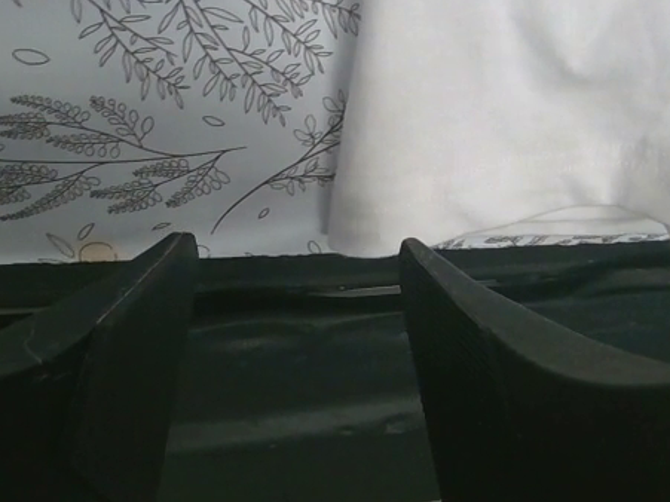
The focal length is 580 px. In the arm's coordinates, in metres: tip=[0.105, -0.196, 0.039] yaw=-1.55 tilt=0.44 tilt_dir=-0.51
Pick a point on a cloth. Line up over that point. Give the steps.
Cloth: pixel (568, 60)
Spot straight below the gripper: (271, 198)
Gap right in the picture: about 0.085 m
Gap up in the picture: about 0.038 m
Picture right, in the arm's axes = (cos(yaw), sin(yaw)) = (cos(-1.55), sin(-1.55)) = (0.021, -1.000)
Picture up, in the arm's axes = (-sin(yaw), cos(yaw)) = (1.000, 0.021)
Move = gap right * picture right + gap up * picture up = 0.085 * (0.021, -1.000) + 0.038 * (1.000, 0.021) = (0.040, -0.084) m
New position = tip + move = (0.105, -0.196) + (0.040, -0.084) = (0.145, -0.280) m
Length of the move = sqrt(0.040^2 + (-0.084)^2) = 0.093 m
Lined up before the move (within 0.02 m)? 0.093 >= 0.02, so no
